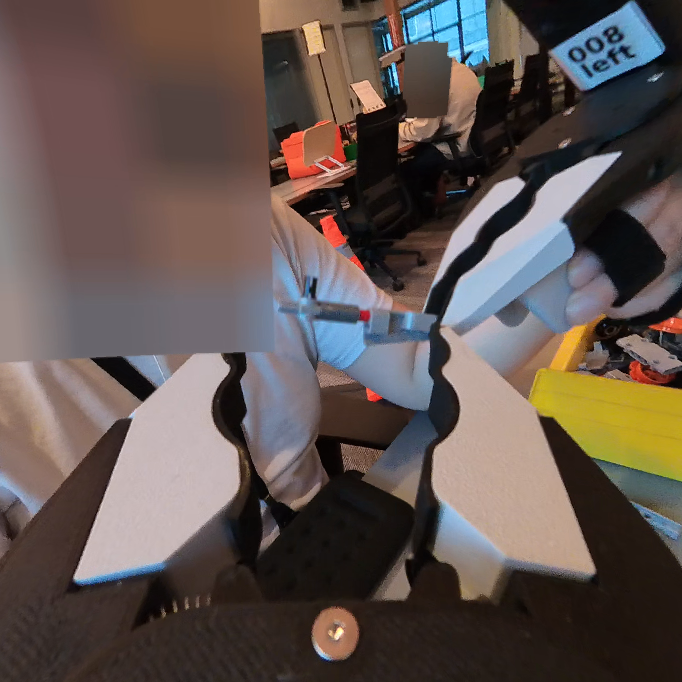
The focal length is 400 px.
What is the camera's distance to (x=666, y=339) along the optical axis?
0.398 metres

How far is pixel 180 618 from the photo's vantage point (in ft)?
0.164

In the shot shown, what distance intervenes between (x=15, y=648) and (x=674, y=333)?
51.7 cm

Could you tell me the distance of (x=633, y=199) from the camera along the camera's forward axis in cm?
16.5

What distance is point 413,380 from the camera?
42.6 centimetres

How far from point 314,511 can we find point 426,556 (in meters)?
0.113

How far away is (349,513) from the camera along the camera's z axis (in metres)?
0.354

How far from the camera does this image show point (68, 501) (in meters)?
0.071

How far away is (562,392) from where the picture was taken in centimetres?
32.9

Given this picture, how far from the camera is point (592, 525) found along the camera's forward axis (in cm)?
6.5

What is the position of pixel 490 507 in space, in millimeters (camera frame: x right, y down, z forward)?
(26, 30, 68)

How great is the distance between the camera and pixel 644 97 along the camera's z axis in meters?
0.169

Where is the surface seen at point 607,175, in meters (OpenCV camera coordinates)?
(0.102, -0.062, 0.154)

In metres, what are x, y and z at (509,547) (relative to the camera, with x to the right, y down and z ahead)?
(0.027, 0.033, 0.062)
